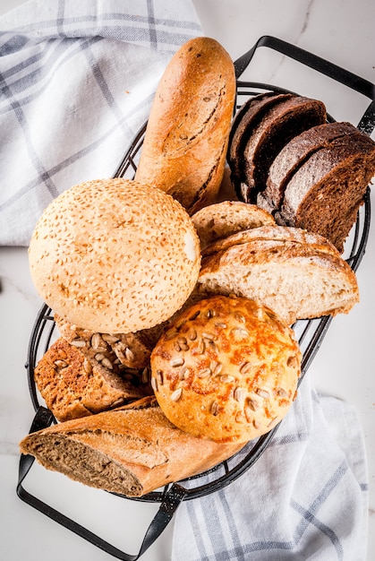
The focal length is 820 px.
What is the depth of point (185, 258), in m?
0.539
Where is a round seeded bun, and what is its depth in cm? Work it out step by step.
Location: (115, 255)
Opposite edges: (29, 254), (199, 259)
Size in pixels = sqrt((199 - 29)^2 + (259 - 254)^2) = 170 px
Real size ≈ 11.0 cm
Depth = focal length * real size / size in pixels = 820 * 11.0 / 170 = 53.1 cm
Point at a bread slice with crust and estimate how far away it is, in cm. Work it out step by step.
Location: (282, 278)
Opposite edges: (201, 265), (357, 289)
Size in pixels = sqrt((357 - 201)^2 + (289 - 265)^2) = 158 px
Real size ≈ 11.0 cm
Depth = focal length * real size / size in pixels = 820 * 11.0 / 158 = 57.1 cm
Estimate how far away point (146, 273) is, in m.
0.524
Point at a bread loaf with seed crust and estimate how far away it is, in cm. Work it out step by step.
Location: (125, 450)
Opposite edges: (20, 446), (238, 450)
Size in pixels = sqrt((238 - 20)^2 + (450 - 446)^2) = 218 px
Real size ≈ 14.9 cm
Depth = focal length * real size / size in pixels = 820 * 14.9 / 218 = 56.0 cm
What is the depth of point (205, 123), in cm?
59.0
